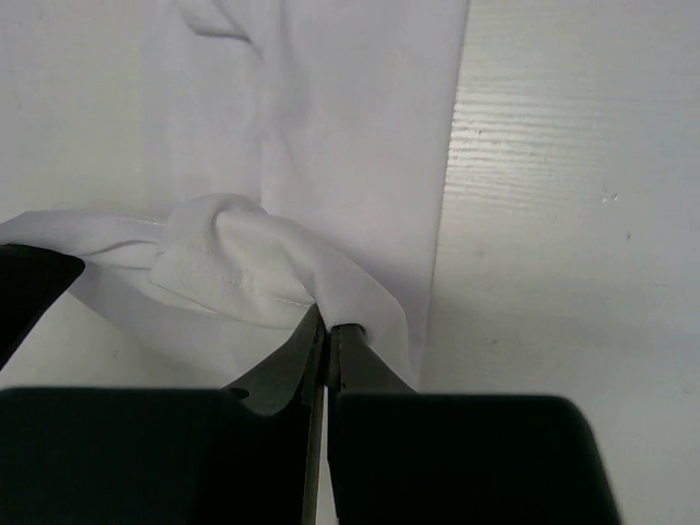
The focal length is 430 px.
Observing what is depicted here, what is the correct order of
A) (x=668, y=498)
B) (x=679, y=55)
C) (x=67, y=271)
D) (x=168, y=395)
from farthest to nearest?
(x=668, y=498) > (x=679, y=55) > (x=67, y=271) > (x=168, y=395)

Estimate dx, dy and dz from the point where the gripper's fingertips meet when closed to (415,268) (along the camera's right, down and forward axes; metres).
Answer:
(0.044, -0.017, 0.104)

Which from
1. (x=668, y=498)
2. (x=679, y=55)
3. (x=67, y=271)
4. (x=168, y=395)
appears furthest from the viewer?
(x=668, y=498)

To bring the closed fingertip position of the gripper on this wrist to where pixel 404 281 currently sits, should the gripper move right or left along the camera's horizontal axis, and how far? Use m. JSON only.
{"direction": "right", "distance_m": 0.038}

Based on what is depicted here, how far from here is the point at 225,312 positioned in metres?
0.160

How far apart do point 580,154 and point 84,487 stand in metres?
0.254

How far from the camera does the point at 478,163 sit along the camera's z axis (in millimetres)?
238

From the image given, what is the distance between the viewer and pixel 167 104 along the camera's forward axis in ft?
0.902

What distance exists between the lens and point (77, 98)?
28.9 centimetres

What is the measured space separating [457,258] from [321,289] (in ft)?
0.444

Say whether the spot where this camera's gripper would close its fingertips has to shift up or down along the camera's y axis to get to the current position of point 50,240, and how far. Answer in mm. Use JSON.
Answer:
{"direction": "up", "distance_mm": 29}

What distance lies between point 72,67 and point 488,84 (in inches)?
10.70

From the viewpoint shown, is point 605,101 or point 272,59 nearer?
point 605,101

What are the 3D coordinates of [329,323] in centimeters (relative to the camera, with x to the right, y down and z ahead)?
(-0.6, 1.6, 12.4)

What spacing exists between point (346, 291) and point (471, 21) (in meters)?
0.184

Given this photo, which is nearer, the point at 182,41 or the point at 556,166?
the point at 556,166

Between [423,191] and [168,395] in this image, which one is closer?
[168,395]

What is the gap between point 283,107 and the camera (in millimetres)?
259

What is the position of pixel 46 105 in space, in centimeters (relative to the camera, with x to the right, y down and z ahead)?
(-21.2, -11.4, 29.5)

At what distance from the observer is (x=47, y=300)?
0.589ft

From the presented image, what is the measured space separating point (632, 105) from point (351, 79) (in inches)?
5.91

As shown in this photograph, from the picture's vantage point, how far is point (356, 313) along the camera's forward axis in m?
0.128

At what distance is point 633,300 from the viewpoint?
9.01 inches

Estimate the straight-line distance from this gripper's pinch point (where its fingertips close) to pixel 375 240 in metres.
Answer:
0.114

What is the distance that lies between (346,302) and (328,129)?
156 mm

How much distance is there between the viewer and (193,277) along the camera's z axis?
15.6 centimetres

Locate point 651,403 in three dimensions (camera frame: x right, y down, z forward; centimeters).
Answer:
(16.6, 7.4, 23.3)
